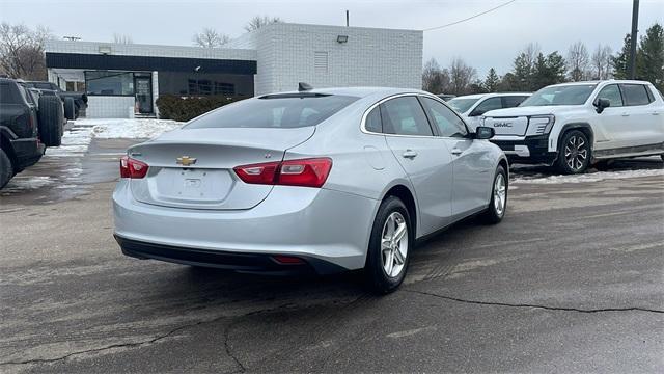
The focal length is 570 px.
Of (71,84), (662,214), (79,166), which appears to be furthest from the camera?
(71,84)

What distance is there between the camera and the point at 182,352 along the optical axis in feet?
11.4

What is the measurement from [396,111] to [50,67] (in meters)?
32.6

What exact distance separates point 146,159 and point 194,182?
0.50m

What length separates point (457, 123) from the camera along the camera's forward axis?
5992 mm

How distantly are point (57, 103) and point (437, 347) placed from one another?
370 inches

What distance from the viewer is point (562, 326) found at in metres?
3.81

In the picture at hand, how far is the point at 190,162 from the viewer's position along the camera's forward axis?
3.81 m

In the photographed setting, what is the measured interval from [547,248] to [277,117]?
10.2 feet

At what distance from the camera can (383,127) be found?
15.1 feet

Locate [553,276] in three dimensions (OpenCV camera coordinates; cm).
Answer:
(188, 76, 483)

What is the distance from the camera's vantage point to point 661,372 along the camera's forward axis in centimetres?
321

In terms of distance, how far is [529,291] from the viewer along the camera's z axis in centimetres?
448

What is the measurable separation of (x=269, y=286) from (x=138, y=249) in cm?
115

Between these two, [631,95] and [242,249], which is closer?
[242,249]

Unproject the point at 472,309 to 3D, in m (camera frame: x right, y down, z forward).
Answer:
(1.02, 0.88, 4.13)

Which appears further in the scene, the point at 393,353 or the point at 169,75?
the point at 169,75

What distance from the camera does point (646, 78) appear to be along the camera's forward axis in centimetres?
6144

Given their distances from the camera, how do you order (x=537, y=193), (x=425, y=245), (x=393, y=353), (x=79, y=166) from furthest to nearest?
(x=79, y=166) > (x=537, y=193) > (x=425, y=245) > (x=393, y=353)

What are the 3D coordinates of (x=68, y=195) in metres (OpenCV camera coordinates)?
(-4.40, 0.15, 9.54)

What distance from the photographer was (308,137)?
12.7 feet

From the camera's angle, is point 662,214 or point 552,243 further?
point 662,214

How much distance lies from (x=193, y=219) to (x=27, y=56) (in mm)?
80201
